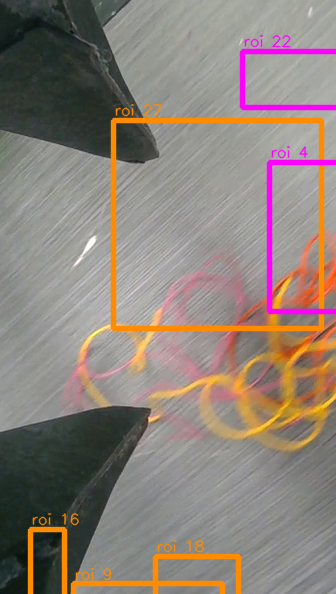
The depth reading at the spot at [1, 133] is 14.9 inches.
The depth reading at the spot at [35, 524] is 3.0 inches.
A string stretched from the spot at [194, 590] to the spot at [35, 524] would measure 8.6 inches.
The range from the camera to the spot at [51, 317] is 12.7 inches.
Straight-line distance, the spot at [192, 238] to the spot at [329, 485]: 6.7 inches.
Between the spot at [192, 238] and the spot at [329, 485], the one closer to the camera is the spot at [329, 485].
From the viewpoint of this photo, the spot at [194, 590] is 9.9 inches away.
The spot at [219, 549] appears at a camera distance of 9.8 inches.
